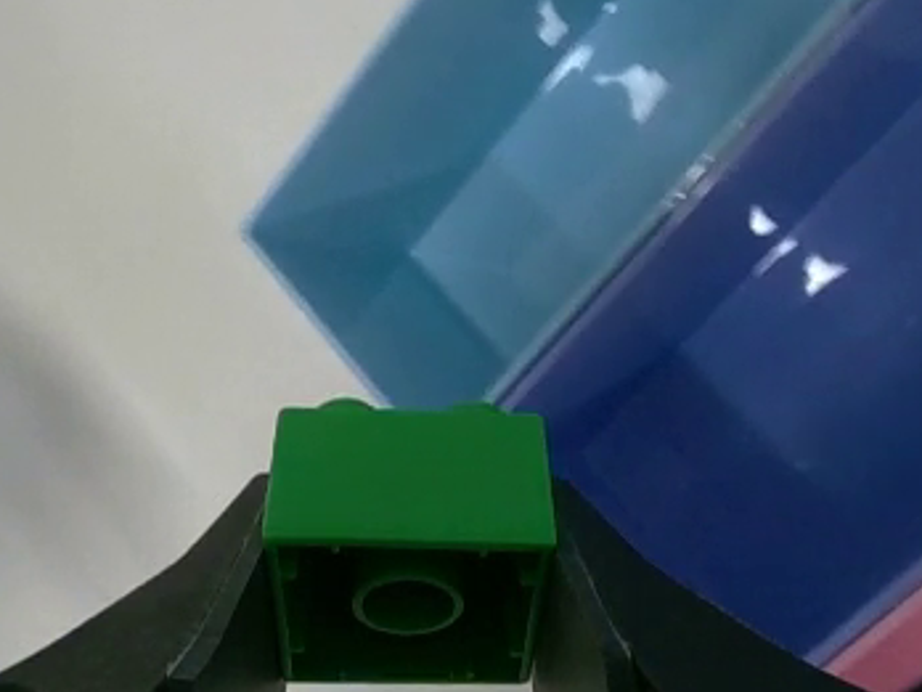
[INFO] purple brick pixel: purple brick not visible
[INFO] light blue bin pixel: (676, 43)
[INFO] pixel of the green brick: (411, 550)
